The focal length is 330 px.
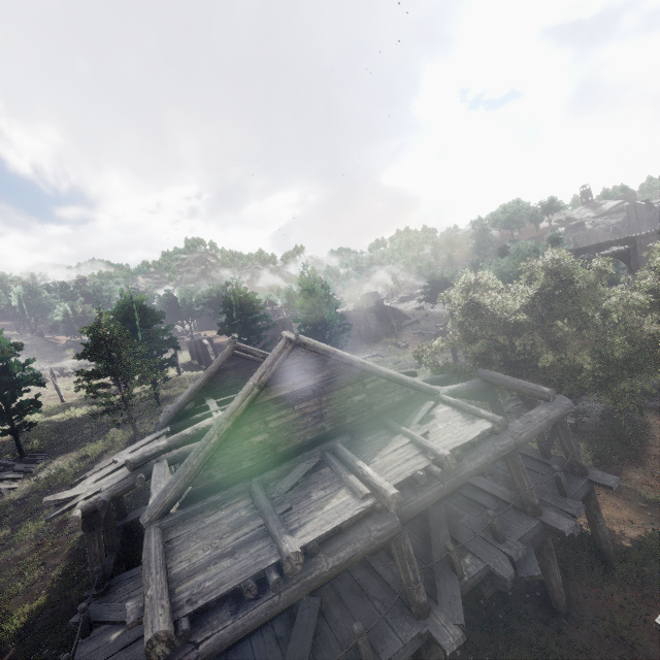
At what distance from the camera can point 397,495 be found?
6.86m

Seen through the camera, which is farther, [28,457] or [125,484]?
[28,457]

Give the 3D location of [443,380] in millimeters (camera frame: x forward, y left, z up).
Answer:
(13922, -4807, -2110)

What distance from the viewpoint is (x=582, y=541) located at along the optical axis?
9.95 meters

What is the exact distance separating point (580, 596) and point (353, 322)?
149 ft

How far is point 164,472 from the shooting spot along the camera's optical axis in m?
10.1

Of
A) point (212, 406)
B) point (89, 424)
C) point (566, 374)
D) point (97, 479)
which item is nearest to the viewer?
point (97, 479)

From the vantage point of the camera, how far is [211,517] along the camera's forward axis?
719 centimetres

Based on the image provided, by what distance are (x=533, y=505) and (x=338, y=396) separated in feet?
19.5

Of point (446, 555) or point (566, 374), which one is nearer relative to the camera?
point (446, 555)

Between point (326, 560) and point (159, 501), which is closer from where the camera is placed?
point (326, 560)

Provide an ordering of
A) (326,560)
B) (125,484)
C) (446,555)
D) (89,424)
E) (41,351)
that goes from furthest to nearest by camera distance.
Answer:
(41,351) → (89,424) → (125,484) → (446,555) → (326,560)

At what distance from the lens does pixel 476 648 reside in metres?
8.49

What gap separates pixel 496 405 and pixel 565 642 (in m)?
6.29

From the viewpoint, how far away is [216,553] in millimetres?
6305

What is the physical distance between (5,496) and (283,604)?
78.4 feet

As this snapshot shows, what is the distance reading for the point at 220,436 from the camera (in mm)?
7762

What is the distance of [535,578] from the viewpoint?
25.0 feet

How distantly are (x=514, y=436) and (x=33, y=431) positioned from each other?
37558 millimetres

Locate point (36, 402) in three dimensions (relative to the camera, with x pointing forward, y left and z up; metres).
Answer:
(25.25, 22.45, -5.56)

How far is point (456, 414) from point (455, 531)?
10.1 feet

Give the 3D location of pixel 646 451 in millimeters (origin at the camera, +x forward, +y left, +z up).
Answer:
(14711, -14090, -5402)

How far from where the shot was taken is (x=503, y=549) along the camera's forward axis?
8.05 m
